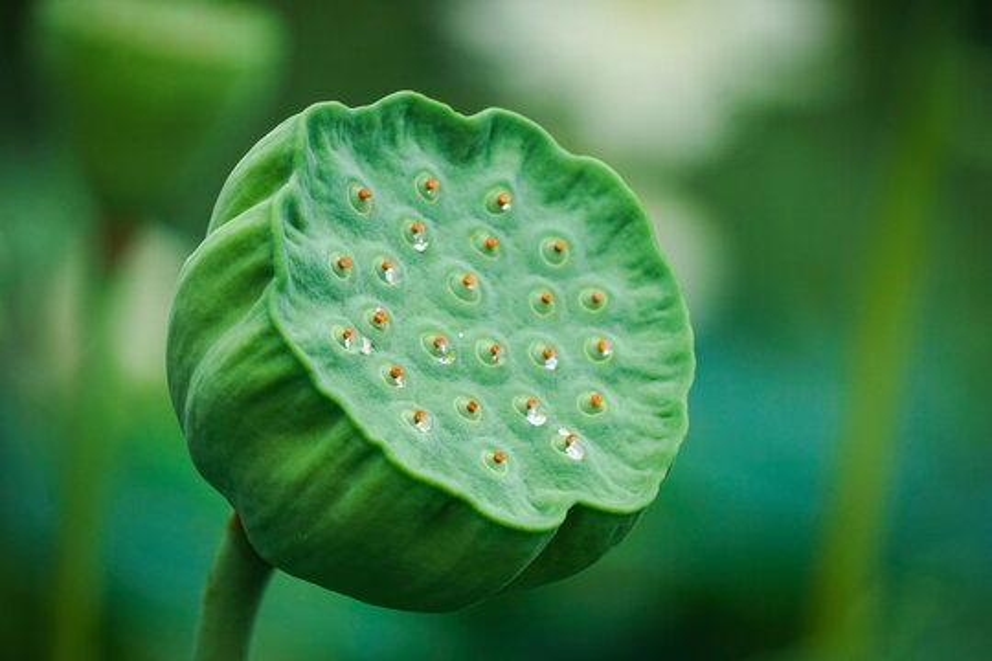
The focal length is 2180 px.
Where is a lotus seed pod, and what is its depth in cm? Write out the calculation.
Pixel: (430, 353)
Opposite edges: (214, 213), (651, 500)
Apparent size = sqrt((651 - 214)^2 + (500 - 213)^2) = 523 px
Actual size: about 8.9 cm
Distance from the camera = focal length * actual size / apparent size = 2180 * 8.9 / 523 = 37.1 cm
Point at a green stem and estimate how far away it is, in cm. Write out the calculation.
Pixel: (882, 364)
Opposite edges: (833, 650), (937, 17)
Apparent size = sqrt((937 - 833)^2 + (650 - 17)^2) = 641 px
Actual size: about 20.2 cm
Distance from the camera = focal length * actual size / apparent size = 2180 * 20.2 / 641 = 68.7 cm
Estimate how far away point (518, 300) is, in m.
0.391
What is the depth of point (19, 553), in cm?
78.0
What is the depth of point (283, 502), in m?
0.353
